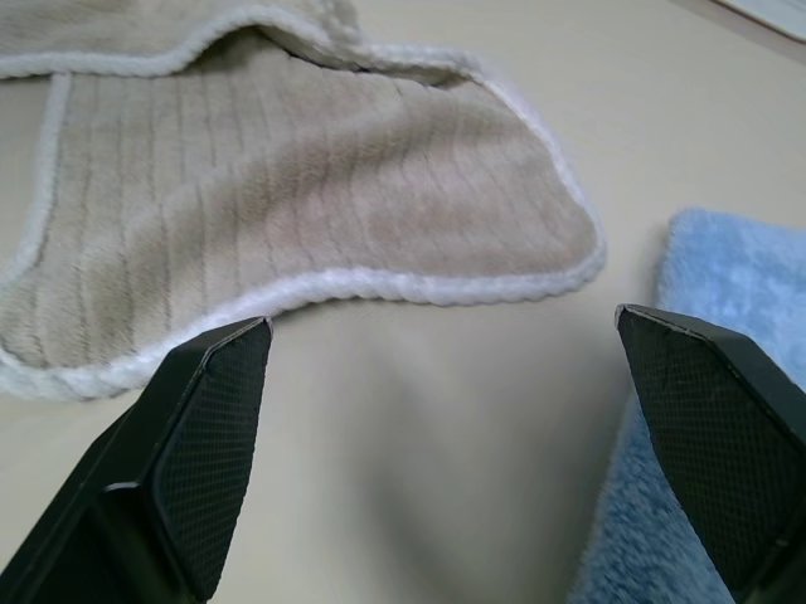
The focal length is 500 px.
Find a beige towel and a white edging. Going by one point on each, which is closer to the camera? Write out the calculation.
Beige towel: pixel (247, 160), depth ≈ 19.8 cm
White edging: pixel (336, 40), depth ≈ 23.4 cm
Comparison: 19.8 < 23.4
Closer to the camera: beige towel
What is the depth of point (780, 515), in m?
0.060
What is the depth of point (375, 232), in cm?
19.0
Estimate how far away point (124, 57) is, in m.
0.243
